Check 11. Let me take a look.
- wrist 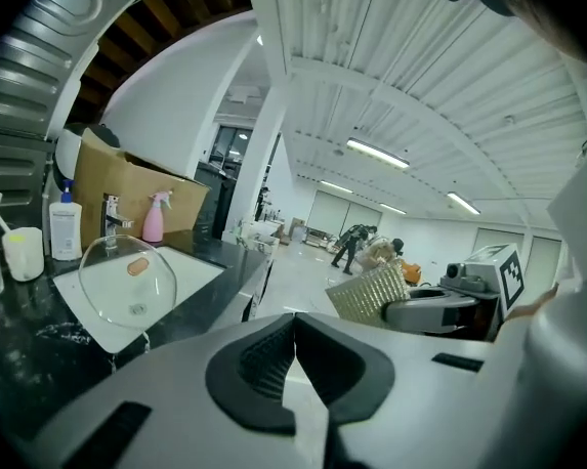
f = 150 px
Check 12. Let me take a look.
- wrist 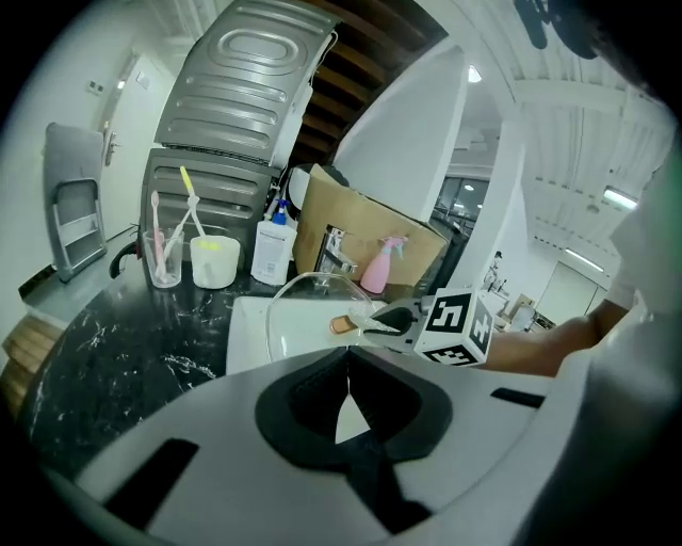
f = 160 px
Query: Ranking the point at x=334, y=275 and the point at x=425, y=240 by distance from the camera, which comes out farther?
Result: point at x=425, y=240
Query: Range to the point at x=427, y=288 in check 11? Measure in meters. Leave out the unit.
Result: 0.17
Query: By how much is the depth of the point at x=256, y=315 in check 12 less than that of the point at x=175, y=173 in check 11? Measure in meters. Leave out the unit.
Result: 0.28
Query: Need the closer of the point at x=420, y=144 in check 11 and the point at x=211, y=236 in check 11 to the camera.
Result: point at x=211, y=236 in check 11
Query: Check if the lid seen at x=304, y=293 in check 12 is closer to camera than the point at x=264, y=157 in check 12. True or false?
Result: true
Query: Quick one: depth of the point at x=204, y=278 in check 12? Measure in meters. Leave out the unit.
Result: 0.25
